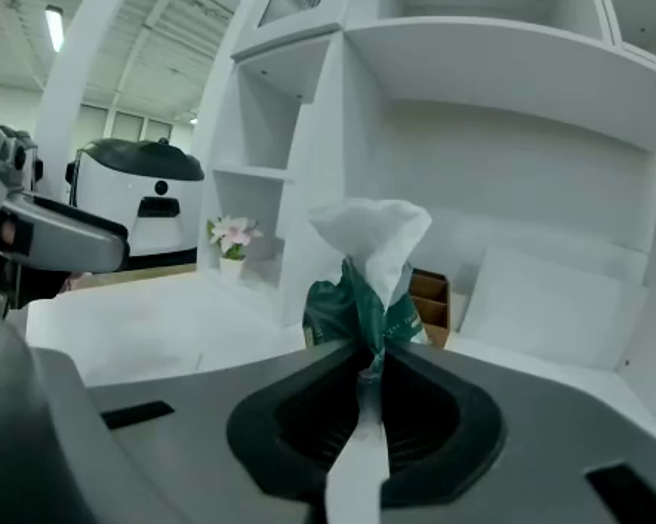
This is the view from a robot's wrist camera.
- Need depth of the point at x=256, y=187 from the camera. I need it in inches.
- 22.0 inches
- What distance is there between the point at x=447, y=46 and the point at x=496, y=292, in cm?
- 45.1 centimeters
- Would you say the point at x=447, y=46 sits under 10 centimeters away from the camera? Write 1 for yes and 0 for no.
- 0
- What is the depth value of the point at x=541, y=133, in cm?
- 29.3 centimeters
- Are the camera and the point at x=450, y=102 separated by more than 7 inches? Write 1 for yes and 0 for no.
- 1
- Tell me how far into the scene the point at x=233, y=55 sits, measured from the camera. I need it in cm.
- 37.0 centimeters
